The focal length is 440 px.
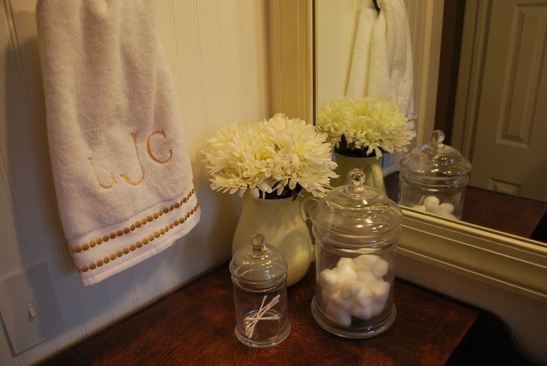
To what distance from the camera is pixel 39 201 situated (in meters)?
0.68

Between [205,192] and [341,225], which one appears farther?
[205,192]

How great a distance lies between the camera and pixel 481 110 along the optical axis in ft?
2.74

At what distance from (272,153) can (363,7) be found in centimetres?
39

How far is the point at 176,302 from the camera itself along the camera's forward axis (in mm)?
891

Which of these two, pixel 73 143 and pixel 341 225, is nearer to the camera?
pixel 73 143

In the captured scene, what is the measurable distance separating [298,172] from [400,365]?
1.21 ft

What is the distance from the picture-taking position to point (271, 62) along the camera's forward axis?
3.30 feet

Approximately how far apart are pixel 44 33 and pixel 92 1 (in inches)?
3.0

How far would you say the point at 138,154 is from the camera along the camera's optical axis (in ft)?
2.27

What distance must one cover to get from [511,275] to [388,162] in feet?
1.05

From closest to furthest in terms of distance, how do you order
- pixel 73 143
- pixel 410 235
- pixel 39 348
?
pixel 73 143, pixel 39 348, pixel 410 235

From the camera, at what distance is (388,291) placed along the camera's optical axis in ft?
2.58

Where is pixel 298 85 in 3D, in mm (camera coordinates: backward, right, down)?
(-975, 55, -217)

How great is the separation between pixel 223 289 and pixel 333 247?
10.7 inches

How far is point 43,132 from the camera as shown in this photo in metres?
0.67

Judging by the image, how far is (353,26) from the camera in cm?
94

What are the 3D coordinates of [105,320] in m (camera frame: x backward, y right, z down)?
(-0.82, -0.32, 0.26)

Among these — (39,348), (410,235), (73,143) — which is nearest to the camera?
(73,143)

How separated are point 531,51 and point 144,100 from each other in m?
0.65

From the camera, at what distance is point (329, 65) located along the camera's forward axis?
0.97m

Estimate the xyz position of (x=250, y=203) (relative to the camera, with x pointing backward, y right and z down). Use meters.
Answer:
(-0.88, -0.05, 0.04)

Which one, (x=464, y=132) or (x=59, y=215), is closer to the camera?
(x=59, y=215)
